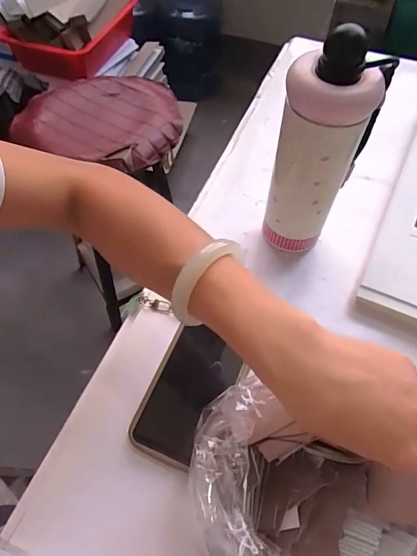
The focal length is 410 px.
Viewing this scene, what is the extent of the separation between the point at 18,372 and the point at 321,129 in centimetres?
121.4

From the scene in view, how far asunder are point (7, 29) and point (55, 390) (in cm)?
110.7

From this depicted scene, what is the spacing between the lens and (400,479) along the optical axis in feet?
0.922

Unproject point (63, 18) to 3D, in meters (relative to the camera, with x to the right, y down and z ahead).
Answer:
(-0.403, -0.719, 1.140)

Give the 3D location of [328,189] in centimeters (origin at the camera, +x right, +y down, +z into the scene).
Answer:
(11.7, -8.7, 40.1)

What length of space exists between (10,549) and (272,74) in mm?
743

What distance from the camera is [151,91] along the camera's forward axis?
3.070 feet

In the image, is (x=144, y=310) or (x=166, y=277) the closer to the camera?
(x=166, y=277)

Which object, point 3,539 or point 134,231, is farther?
point 3,539

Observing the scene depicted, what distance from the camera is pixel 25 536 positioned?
0.332m

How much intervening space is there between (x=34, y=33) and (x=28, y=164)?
3.902 ft

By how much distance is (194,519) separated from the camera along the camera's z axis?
347 millimetres

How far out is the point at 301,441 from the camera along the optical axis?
31.0 cm

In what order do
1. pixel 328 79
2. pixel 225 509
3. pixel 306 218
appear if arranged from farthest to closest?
pixel 306 218, pixel 328 79, pixel 225 509

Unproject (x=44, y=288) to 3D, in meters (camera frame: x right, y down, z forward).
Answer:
(-0.560, 0.034, 1.404)

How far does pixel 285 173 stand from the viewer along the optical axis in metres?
0.412

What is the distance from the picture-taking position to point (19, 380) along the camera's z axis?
1256mm

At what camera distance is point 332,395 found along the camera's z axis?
23.4 cm

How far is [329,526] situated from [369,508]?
3.2 cm

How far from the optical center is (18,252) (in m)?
1.417

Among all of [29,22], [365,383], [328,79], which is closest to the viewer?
[365,383]

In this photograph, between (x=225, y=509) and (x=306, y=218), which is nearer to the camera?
(x=225, y=509)

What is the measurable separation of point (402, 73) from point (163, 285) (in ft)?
2.263
